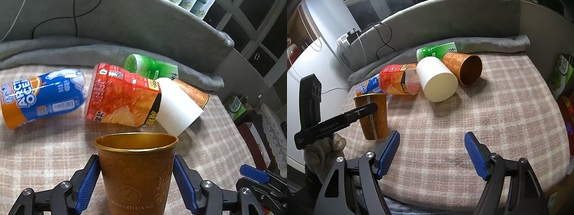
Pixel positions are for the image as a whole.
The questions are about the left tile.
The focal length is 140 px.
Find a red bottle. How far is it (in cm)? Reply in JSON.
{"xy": [123, 94], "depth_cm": 16.9}
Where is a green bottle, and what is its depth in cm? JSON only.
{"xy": [150, 67], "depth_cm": 26.8}
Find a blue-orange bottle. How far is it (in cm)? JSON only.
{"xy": [42, 96], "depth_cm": 14.3}
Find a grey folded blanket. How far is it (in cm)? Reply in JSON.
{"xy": [71, 49], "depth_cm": 24.3}
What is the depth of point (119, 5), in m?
0.222
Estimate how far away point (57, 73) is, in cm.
15.9
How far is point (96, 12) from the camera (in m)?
0.222
